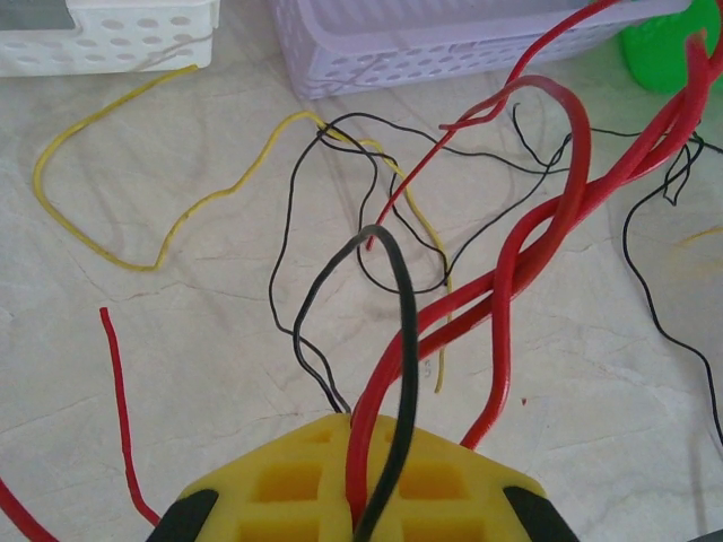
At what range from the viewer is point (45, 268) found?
0.232 m

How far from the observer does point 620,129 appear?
1.165 feet

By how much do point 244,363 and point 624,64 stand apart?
37.7cm

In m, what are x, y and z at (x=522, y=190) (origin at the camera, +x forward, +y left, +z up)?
(0.323, -0.122, 0.060)

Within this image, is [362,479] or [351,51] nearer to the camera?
[362,479]

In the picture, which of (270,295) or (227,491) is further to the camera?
(270,295)

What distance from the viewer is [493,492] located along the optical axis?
0.062 m

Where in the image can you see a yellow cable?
[58, 218]

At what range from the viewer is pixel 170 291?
249 mm

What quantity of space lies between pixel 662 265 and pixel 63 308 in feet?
1.390

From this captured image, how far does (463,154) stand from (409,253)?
3.24 inches

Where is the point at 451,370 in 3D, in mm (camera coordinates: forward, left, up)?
(295, -64, -65)

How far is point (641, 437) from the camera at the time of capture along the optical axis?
13.27 inches

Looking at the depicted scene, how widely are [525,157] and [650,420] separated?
0.225 meters

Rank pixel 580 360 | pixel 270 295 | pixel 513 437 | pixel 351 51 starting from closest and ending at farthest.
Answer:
pixel 351 51, pixel 270 295, pixel 513 437, pixel 580 360

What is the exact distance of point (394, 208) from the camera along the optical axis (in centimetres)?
29.1

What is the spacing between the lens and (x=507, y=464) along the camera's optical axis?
11.89 inches

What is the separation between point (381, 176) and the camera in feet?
0.955
